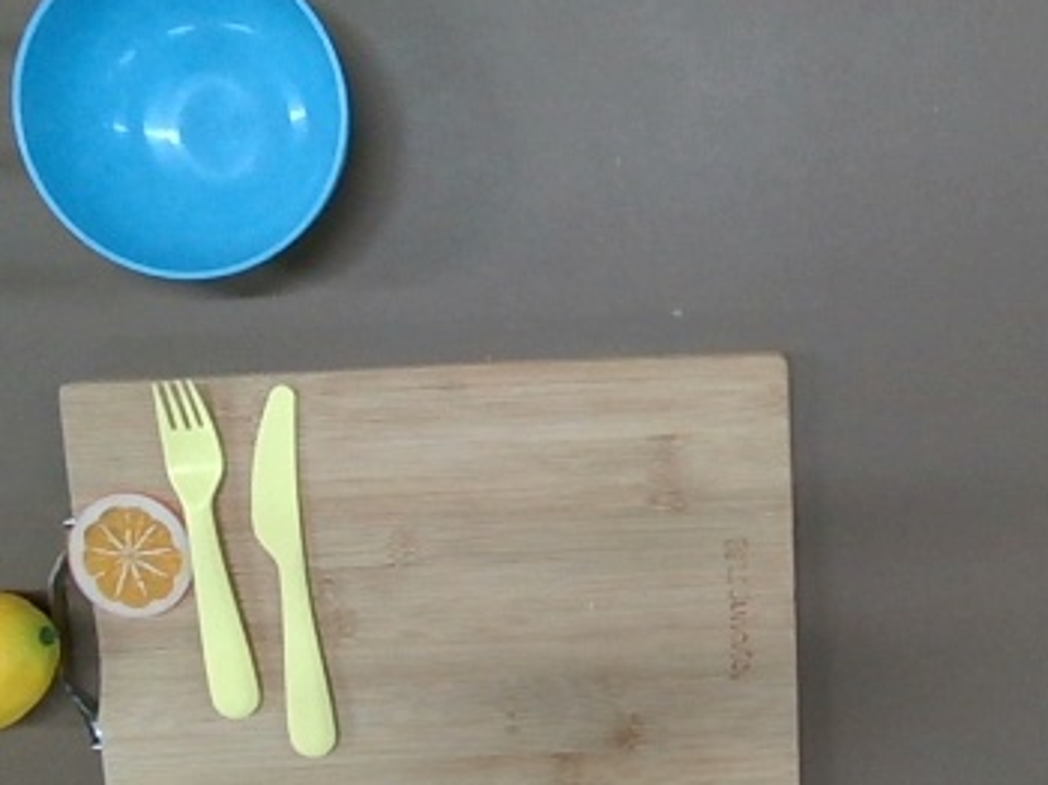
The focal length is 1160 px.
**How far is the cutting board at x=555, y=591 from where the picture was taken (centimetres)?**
53.7 cm

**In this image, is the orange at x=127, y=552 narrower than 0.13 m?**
yes

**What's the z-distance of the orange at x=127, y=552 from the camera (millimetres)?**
528 mm

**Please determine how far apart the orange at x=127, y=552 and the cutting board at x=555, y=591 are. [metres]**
0.196 m

